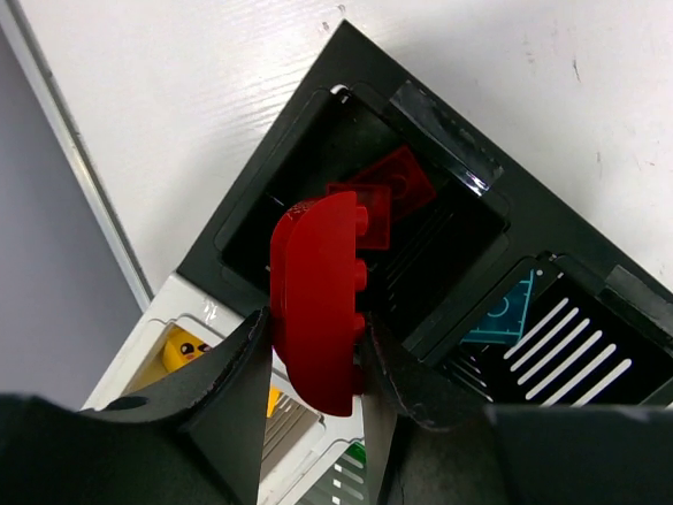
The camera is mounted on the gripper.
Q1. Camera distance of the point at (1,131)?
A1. Around 11.2 inches.

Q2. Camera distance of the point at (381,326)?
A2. Around 4.9 inches.

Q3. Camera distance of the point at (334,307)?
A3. Around 4.9 inches.

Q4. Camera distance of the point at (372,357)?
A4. Around 4.3 inches.

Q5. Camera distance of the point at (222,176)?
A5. Around 11.4 inches.

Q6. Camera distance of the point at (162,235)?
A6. Around 12.0 inches.

